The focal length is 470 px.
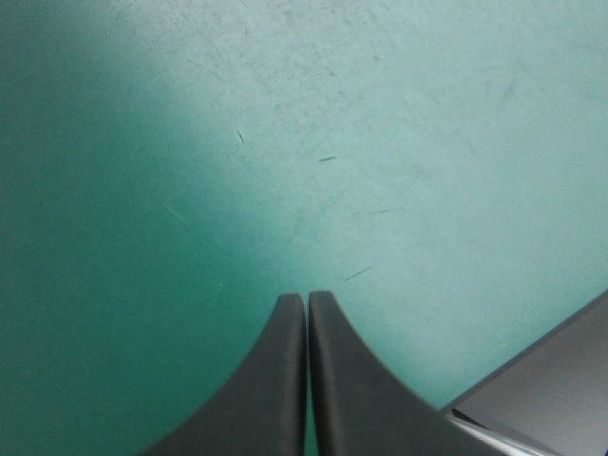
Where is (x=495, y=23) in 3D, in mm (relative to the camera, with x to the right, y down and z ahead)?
(106, -99, 259)

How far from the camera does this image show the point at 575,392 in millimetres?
201

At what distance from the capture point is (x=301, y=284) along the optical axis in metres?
0.234

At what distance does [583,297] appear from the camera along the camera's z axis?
21.3 centimetres

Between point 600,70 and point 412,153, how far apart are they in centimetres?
10.3

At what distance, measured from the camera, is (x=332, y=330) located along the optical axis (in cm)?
9.5

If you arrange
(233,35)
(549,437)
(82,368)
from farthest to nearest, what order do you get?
(233,35), (82,368), (549,437)

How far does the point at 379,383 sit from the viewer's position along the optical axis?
76 mm

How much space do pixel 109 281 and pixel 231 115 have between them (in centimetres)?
11.2

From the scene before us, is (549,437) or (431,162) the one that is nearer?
(549,437)

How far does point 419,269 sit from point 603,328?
8.1 cm

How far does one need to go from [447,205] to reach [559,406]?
0.322 ft

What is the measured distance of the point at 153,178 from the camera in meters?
0.263

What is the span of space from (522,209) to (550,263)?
0.092 ft

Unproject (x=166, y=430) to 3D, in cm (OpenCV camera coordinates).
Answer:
(-6.3, 10.7, 22.3)

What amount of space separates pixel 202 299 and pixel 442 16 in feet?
0.665

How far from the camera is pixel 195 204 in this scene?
0.255 m

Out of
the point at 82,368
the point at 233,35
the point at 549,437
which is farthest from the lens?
the point at 233,35

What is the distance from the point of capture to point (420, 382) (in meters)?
0.214

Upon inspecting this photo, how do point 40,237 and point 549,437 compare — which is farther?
point 40,237

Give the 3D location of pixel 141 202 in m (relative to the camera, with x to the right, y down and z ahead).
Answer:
(-0.088, -0.001, 0.260)

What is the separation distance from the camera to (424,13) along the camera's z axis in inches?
10.54
